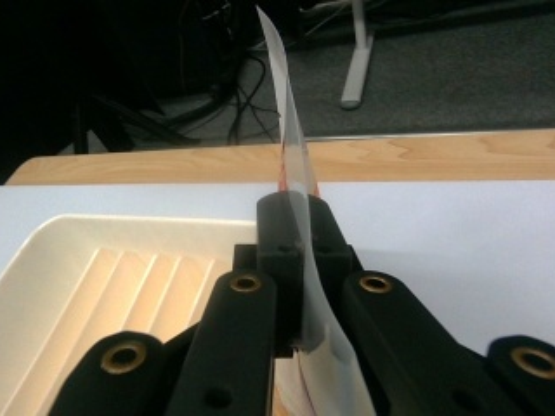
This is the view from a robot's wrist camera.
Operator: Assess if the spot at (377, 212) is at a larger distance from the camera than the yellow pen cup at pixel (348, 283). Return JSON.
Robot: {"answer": null}
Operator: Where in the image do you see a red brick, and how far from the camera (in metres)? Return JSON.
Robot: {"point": null, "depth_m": null}
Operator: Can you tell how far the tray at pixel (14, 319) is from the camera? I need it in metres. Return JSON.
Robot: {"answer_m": 0.247}
